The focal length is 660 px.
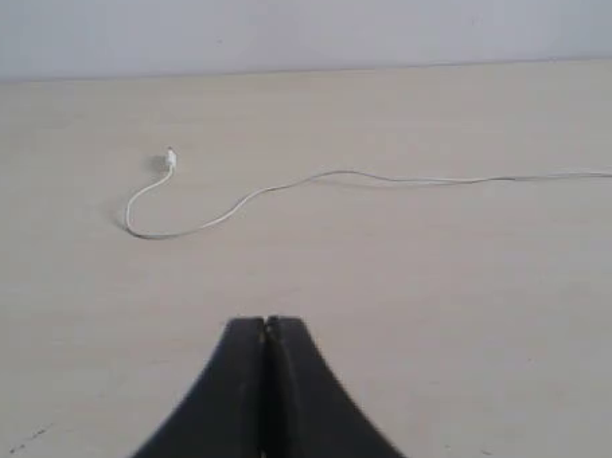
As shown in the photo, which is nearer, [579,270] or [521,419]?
[521,419]

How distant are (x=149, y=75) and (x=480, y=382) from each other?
46.5cm

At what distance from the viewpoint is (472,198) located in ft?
1.613

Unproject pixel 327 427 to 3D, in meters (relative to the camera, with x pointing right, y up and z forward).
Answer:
(0.002, -0.024, 0.082)

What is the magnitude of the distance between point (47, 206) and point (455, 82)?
15.70 inches

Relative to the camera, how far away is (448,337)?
14.98 inches

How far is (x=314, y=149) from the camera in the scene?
1.800 feet

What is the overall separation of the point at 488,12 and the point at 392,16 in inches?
3.78

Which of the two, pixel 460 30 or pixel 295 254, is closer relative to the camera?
pixel 295 254

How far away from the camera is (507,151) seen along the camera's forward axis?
0.544 meters

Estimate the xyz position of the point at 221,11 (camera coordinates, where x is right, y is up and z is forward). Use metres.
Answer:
(-0.083, 0.213, 0.632)

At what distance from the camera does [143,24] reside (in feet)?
2.079

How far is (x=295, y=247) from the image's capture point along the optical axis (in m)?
0.445

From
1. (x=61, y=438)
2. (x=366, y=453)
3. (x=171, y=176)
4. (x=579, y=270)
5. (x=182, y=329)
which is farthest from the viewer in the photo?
(x=171, y=176)

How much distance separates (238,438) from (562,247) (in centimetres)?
40.5

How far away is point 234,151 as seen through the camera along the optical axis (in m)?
0.550

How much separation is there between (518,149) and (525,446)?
0.932 feet

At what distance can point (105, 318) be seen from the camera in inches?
15.41

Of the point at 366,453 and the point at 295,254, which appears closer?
the point at 366,453

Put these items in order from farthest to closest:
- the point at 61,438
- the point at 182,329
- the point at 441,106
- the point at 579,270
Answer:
1. the point at 441,106
2. the point at 579,270
3. the point at 182,329
4. the point at 61,438

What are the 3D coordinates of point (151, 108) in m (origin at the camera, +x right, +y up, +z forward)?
(-0.147, 0.115, 0.616)

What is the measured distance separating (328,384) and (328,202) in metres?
0.397

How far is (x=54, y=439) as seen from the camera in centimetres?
32.6
